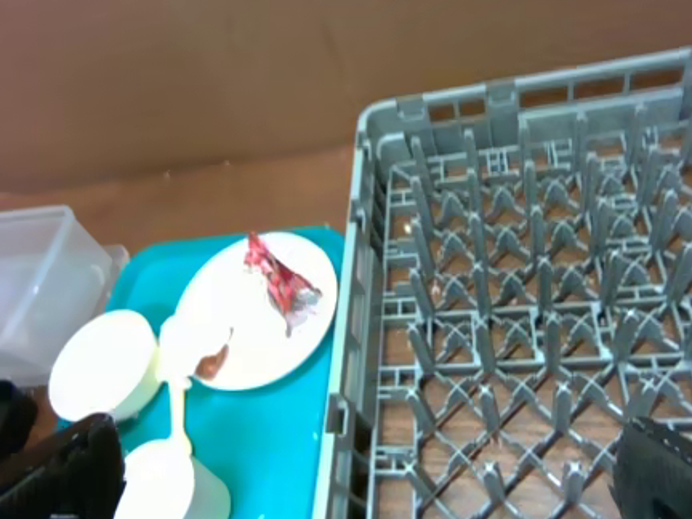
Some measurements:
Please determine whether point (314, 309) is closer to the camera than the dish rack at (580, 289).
No.
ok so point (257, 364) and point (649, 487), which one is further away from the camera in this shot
Point (257, 364).
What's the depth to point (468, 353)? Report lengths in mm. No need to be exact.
Approx. 475 mm.
